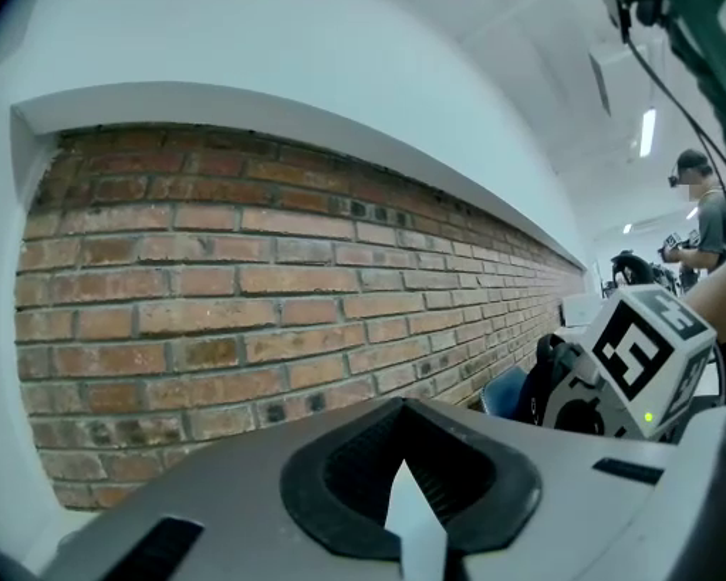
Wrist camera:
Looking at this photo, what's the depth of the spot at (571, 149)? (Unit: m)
1.852m.
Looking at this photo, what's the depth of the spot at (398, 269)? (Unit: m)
0.540m.
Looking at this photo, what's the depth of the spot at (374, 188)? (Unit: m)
0.544m.
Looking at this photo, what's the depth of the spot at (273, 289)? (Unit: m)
0.389m.
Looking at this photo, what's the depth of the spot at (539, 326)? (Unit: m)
1.011m.
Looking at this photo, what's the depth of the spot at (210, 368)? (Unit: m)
0.314m.
